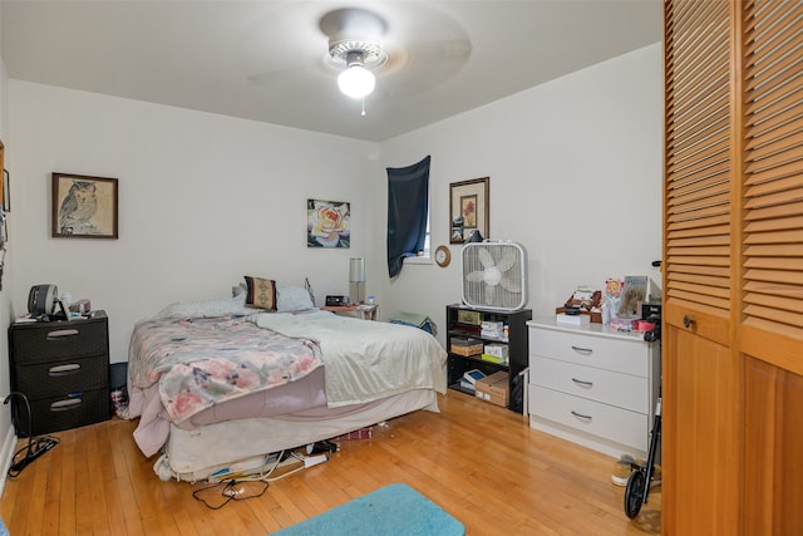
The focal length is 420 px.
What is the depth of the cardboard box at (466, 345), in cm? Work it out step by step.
Edges: (449, 346), (483, 348)
True span ≈ 29.1 cm
Apparent span = √((483 − 449)² + (348 − 346)²) = 34 px
Distance from the camera = focal length × true span / apparent span = 420 × 29.1 / 34 = 359.5 cm
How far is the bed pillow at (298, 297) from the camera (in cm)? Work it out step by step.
Edges: (276, 302), (314, 302)
True span ≈ 35.8 cm
Apparent span = 314 − 276 = 38 px
Distance from the camera = focal length × true span / apparent span = 420 × 35.8 / 38 = 395.7 cm
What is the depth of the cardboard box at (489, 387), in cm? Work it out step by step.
Edges: (499, 371), (500, 407)
True span ≈ 29.3 cm
Apparent span = √((500 − 499)² + (407 − 371)²) = 36 px
Distance from the camera = focal length × true span / apparent span = 420 × 29.3 / 36 = 341.8 cm
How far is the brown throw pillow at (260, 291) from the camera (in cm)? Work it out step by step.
Edges: (260, 277), (260, 309)
True span ≈ 29.1 cm
Apparent span = 309 − 277 = 32 px
Distance from the camera = focal length × true span / apparent span = 420 × 29.1 / 32 = 381.9 cm
